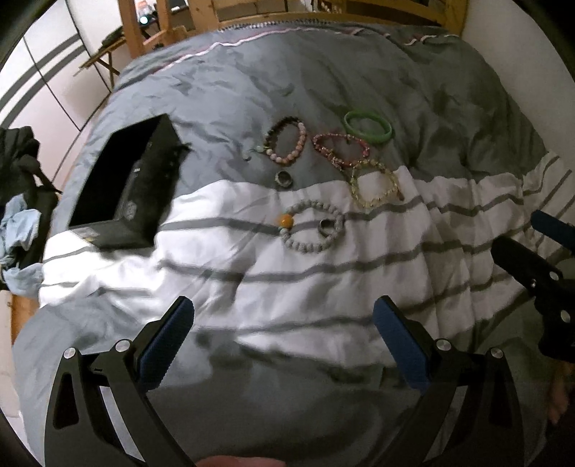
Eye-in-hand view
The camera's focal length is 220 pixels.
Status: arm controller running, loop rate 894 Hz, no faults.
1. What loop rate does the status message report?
894 Hz
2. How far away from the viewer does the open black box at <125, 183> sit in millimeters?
281 mm
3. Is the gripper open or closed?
It is open.
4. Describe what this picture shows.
Several bracelets, a few small round items and a black box lie on rumpled grey and striped fabric, with black gripper fingers in the foreground.
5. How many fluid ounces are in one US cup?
One US cup is 8 US fluid ounces.
